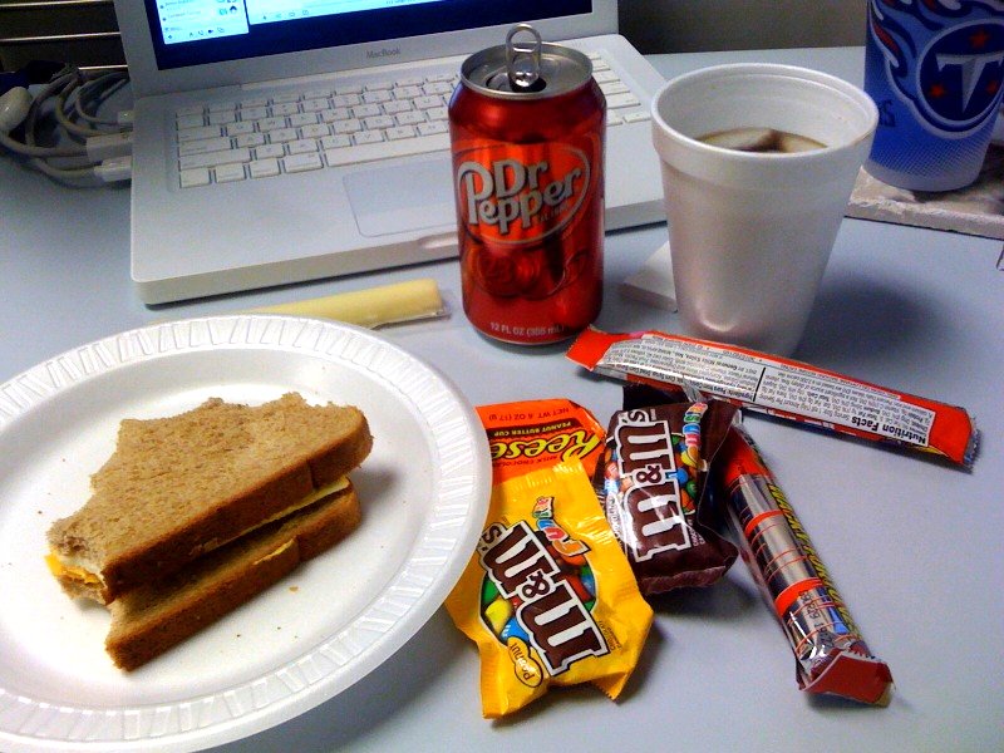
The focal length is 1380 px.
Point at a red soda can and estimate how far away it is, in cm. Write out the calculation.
Location: (530, 190)
Edge pixels: (525, 24), (532, 343)
Size in pixels = sqrt((532 - 525)^2 + (343 - 24)^2) = 319 px
Actual size ≈ 12.8 cm
Depth = focal length * actual size / size in pixels = 1380 * 12.8 / 319 = 55.4 cm
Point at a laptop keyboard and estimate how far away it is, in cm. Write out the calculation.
Location: (336, 124)
Edge pixels: (178, 147), (630, 90)
Size in pixels = sqrt((630 - 178)^2 + (147 - 90)^2) = 456 px
Actual size ≈ 24.3 cm
Depth = focal length * actual size / size in pixels = 1380 * 24.3 / 456 = 73.5 cm
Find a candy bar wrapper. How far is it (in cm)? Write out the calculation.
Location: (782, 388)
Edge pixels: (579, 339), (978, 437)
Size in pixels = sqrt((978 - 579)^2 + (437 - 339)^2) = 411 px
Actual size ≈ 16.7 cm
Depth = focal length * actual size / size in pixels = 1380 * 16.7 / 411 = 56.1 cm
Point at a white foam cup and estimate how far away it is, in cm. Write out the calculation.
Location: (756, 196)
Edge pixels: (738, 344), (773, 65)
Size in pixels = sqrt((773 - 738)^2 + (344 - 65)^2) = 281 px
Actual size ≈ 11.4 cm
Depth = focal length * actual size / size in pixels = 1380 * 11.4 / 281 = 56.0 cm
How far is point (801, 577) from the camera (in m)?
0.49
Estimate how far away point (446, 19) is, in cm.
77.4
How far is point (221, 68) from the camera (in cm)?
76.3
